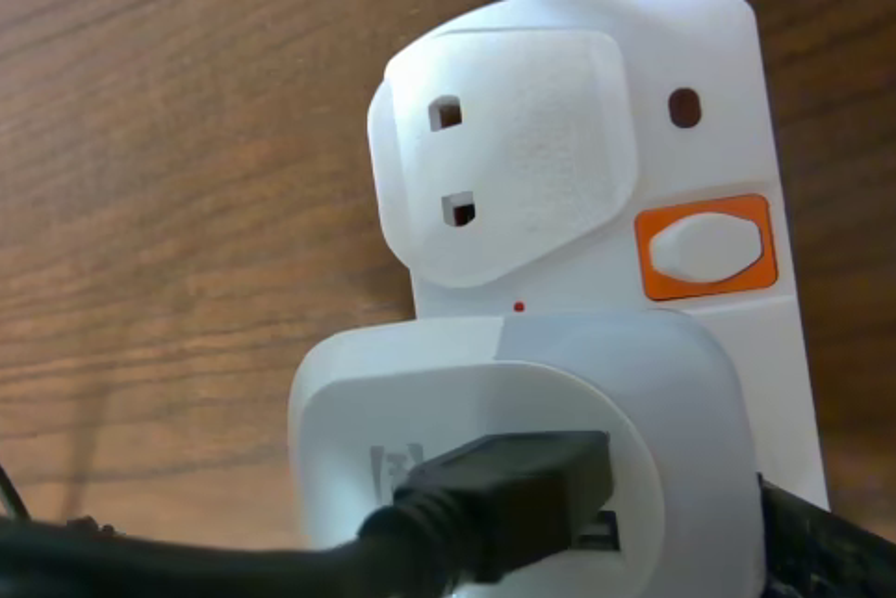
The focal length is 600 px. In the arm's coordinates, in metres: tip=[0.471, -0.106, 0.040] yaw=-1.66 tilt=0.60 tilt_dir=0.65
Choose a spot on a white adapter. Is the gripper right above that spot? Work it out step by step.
White adapter: at (572, 147)
Spot straight below the gripper: (482, 478)
Offset right in the image ≈ 0.025 m
Offset up in the image ≈ 0.067 m
Image right, in the arm's axes = (cos(yaw), sin(yaw)) = (cos(-1.66), sin(-1.66)) = (-0.089, -0.996)
Image up, in the arm's axes = (-sin(yaw), cos(yaw)) = (0.996, -0.089)
Move = offset right * image right + offset up * image up = 0.025 * (-0.089, -0.996) + 0.067 * (0.996, -0.089) = (0.065, -0.031) m
Target = tip + move = (0.471, -0.106) + (0.065, -0.031) = (0.536, -0.137) m
Distance to move = sqrt(0.065^2 + (-0.031)^2) = 0.072 m
Lined up (within 0.02 m)? 0.072 >= 0.02, so no
